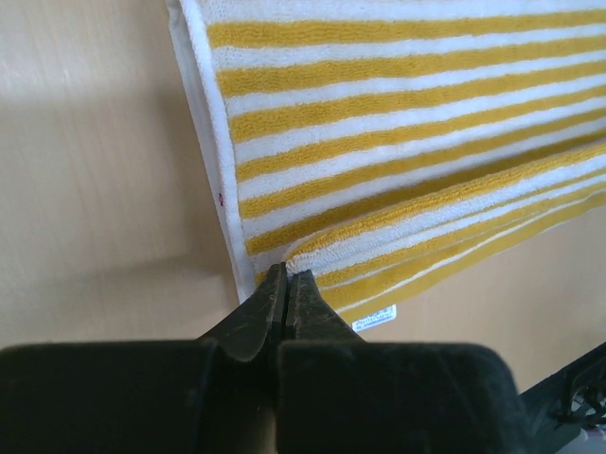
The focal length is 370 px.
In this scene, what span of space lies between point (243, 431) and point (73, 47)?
0.476 feet

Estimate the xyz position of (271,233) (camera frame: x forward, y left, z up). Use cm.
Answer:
(17.2, 1.6, 0.0)

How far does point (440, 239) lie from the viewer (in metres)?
0.22

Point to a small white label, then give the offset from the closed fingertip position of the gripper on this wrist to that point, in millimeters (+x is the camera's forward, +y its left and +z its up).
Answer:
(376, 319), offset (89, -51, -40)

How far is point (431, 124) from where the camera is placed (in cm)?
20.6

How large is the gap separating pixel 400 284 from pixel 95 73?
0.19 meters

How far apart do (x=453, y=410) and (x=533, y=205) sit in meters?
0.27

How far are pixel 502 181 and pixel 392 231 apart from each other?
0.08 m

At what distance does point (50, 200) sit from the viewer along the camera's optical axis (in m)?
0.14

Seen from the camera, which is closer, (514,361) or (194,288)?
(194,288)

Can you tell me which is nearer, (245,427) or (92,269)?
(245,427)

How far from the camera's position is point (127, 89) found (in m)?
0.14

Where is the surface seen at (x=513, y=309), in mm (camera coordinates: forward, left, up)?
(317, -179, -67)

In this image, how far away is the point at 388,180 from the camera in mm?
202

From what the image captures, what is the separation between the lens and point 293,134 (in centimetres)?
16.7

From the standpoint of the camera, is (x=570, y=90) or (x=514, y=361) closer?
(x=570, y=90)

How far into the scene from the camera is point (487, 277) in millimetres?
285

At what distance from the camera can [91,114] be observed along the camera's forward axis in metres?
0.14
